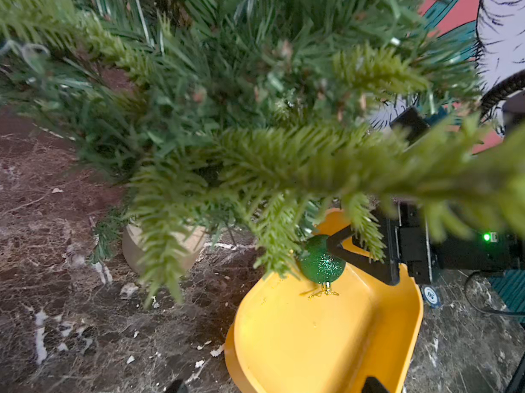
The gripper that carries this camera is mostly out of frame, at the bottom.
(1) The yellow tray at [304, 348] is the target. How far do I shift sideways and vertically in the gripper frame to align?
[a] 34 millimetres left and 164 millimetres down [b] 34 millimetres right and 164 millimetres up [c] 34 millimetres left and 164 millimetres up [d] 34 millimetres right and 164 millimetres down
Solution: d
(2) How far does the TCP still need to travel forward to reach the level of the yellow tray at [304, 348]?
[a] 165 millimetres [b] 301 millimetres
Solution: a
